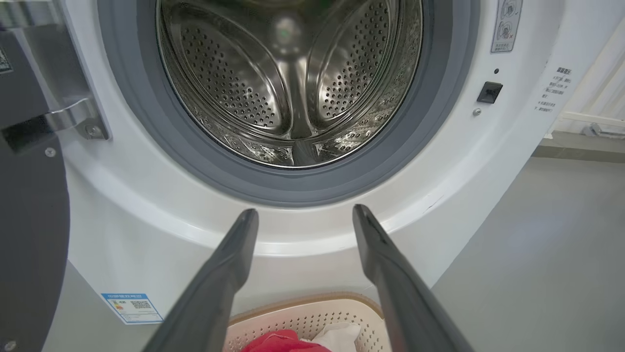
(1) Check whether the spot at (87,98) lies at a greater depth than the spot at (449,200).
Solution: No.
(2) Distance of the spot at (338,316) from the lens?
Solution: 38 centimetres.
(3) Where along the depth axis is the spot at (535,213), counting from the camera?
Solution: 80 centimetres.
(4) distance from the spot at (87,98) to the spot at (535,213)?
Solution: 115 centimetres.
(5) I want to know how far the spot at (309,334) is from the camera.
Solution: 38 centimetres.
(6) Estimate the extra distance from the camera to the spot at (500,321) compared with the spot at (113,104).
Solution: 30 centimetres.
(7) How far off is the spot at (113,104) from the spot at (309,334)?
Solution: 40 centimetres.
